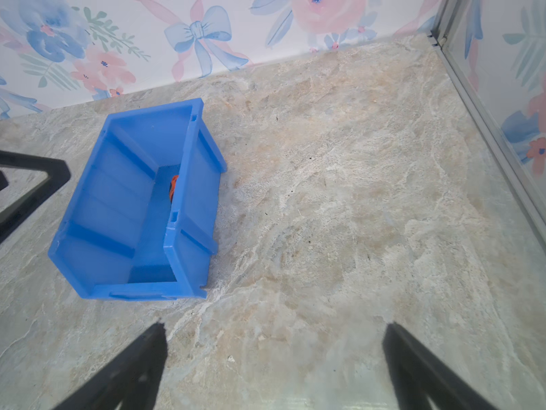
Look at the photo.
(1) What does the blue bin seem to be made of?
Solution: Hard plastic
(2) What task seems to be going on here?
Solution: It looks like a gripper is being used to put something into a blue bin or take something out of it.
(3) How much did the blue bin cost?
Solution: I can't tell the bin's price from this photo.
(4) Check whether the distance from the camera to point 321,261 is below 30in.
Solution: Yep
